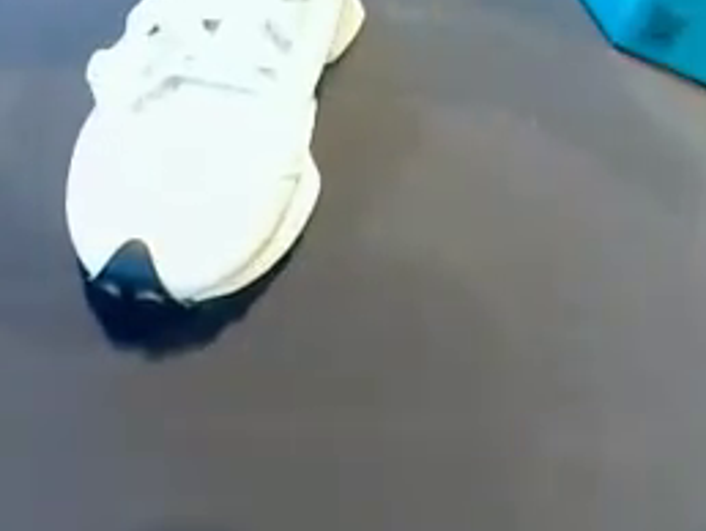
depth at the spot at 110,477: 193 millimeters
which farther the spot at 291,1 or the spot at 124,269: The spot at 291,1
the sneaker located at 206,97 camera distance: 211 millimeters
